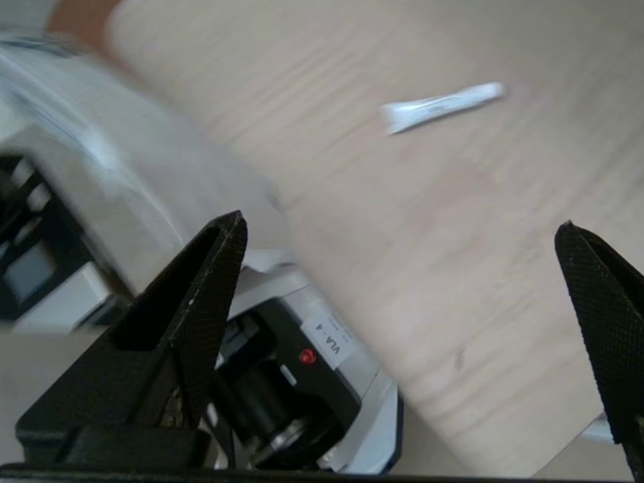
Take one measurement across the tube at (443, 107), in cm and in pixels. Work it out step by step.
Physical size ~ 7.8 cm
Edge pixels: (385, 120), (503, 95)
Apparent size = sqrt((503 - 385)**2 + (120 - 95)**2) = 121 px
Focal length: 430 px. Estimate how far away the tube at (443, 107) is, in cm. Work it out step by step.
Distance from the camera = focal length * physical size / apparent size = 430 * 7.8 / 121 = 27.7 cm
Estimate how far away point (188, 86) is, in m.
0.343
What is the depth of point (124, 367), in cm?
6.9
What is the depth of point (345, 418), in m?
0.805
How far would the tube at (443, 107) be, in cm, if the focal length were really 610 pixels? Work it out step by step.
Distance from the camera = focal length * physical size / apparent size = 610 * 7.8 / 121 = 39.3 cm
